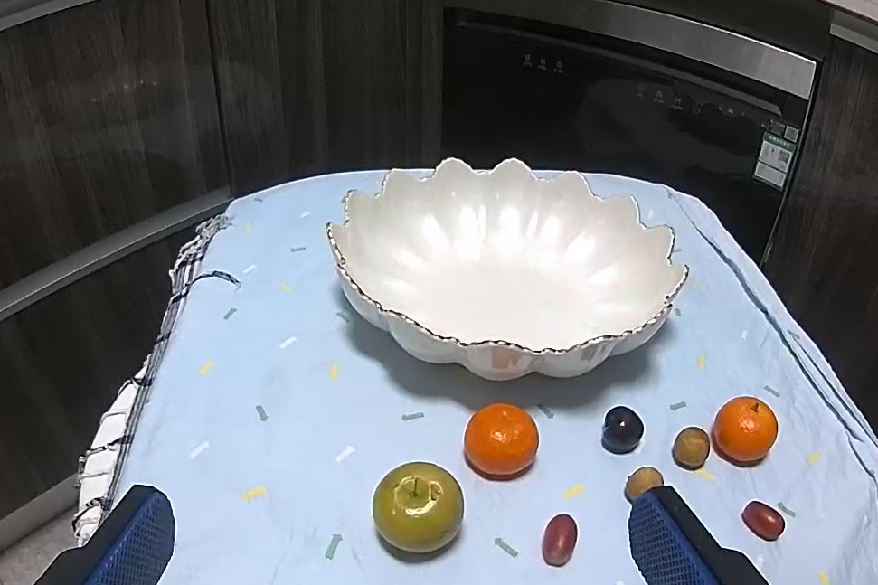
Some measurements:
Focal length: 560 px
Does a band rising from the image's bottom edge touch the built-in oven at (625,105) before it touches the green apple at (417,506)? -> no
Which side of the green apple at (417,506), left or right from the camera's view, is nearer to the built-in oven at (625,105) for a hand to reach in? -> right
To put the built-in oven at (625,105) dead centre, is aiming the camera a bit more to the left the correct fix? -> no
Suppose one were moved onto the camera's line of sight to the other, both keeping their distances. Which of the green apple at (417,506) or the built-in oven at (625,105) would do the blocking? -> the green apple
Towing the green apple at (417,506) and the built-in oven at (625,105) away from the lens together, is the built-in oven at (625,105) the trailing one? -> no
